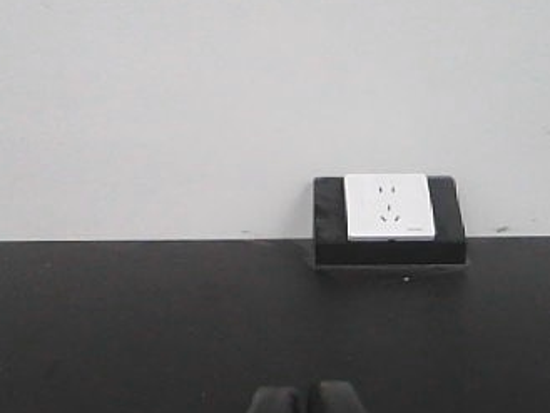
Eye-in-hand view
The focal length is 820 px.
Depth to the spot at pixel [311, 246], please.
85.6 centimetres
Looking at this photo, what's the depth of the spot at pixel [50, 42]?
83.4 centimetres
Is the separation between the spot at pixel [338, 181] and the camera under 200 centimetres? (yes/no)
Yes
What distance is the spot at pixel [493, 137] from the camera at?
85.5 centimetres
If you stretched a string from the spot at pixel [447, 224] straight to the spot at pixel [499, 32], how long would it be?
19.9 centimetres
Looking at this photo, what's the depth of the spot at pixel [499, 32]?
82.3 centimetres
